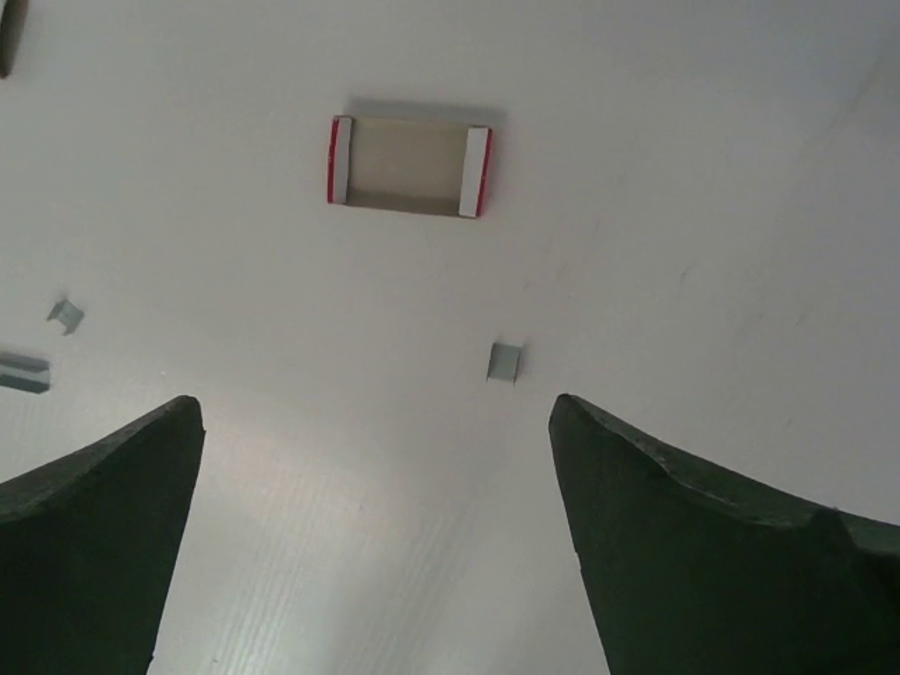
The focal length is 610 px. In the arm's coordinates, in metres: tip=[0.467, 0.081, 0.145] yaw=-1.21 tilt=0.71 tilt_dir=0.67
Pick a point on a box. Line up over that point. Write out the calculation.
Box: at (408, 165)
Where the gripper would land: (449, 312)
Gap right in the picture: about -0.020 m
Gap up in the picture: about 0.064 m
Picture right, in the arm's axes = (cos(yaw), sin(yaw)) = (cos(-1.21), sin(-1.21)) = (0.353, -0.936)
Picture up, in the arm's axes = (-sin(yaw), cos(yaw)) = (0.936, 0.353)
Move = gap right * picture right + gap up * picture up = -0.020 * (0.353, -0.936) + 0.064 * (0.936, 0.353) = (0.053, 0.041) m
New position = tip + move = (0.467, 0.081) + (0.053, 0.041) = (0.520, 0.122) m
Distance to move = sqrt(0.053^2 + 0.041^2) = 0.067 m
Lined up to begin with (within 0.02 m)? 0.067 >= 0.02, so no
